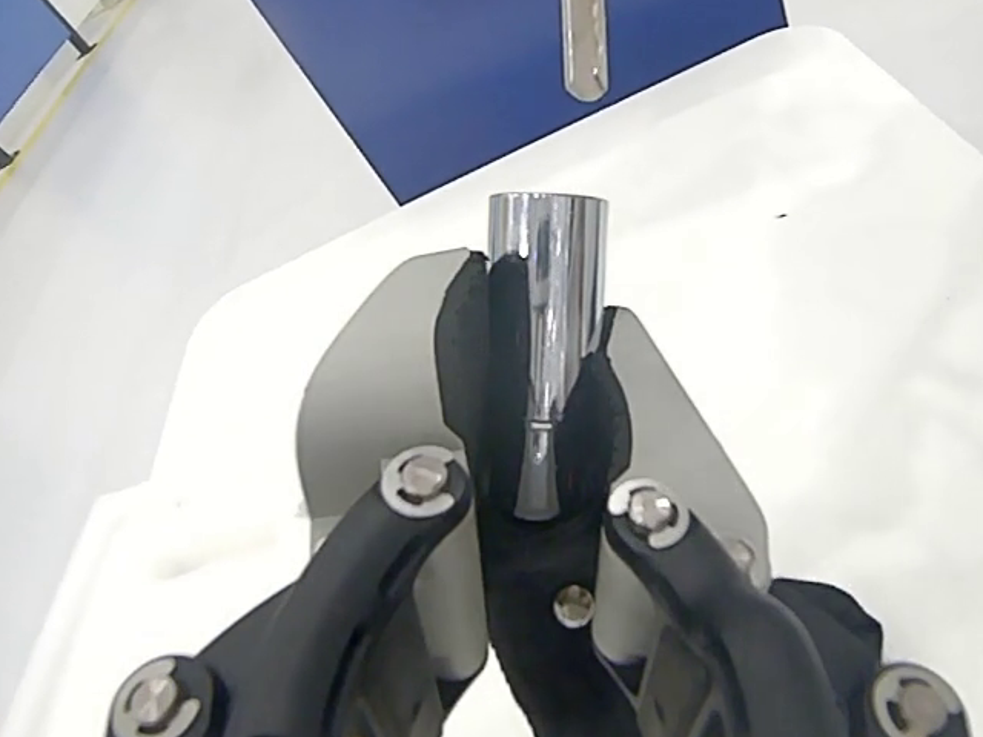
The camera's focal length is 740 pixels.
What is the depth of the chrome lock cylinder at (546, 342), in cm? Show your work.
True span ≈ 5.0 cm
Opposite edges: (546, 194), (546, 519)
Span in pixels = 519 − 194 = 325 px
Distance from the camera = focal length × true span / span in pixels = 740 × 5.0 / 325 = 11.4 cm
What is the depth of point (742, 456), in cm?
35.3
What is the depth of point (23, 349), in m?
2.279
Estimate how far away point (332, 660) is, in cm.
7.1
